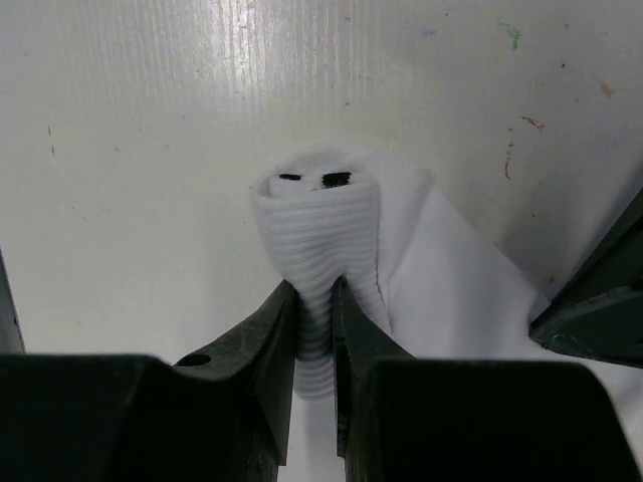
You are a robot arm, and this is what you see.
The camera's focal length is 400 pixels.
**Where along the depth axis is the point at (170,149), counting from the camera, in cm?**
Approximately 15.6 cm.

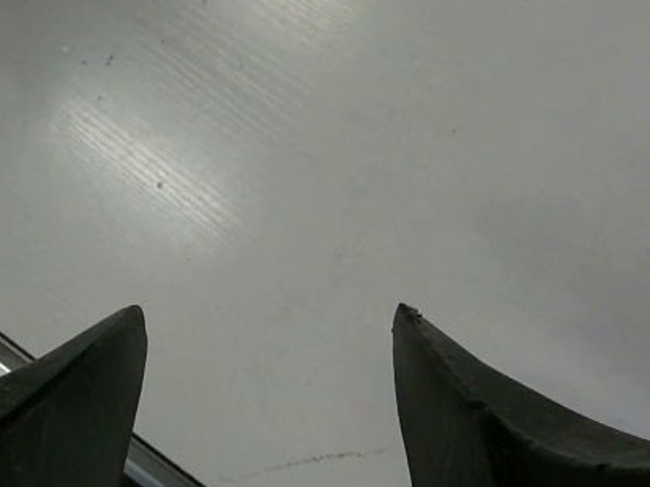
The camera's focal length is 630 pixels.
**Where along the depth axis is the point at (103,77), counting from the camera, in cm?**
Approximately 34.6 cm.

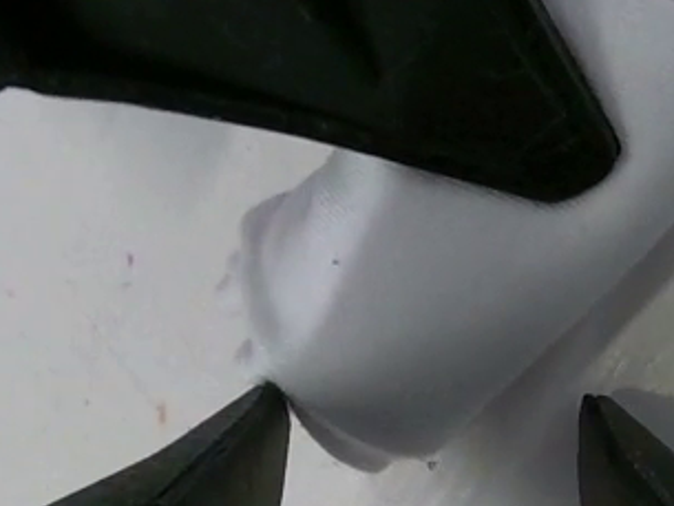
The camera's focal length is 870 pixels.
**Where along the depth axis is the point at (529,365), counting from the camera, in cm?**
Approximately 15.7 cm.

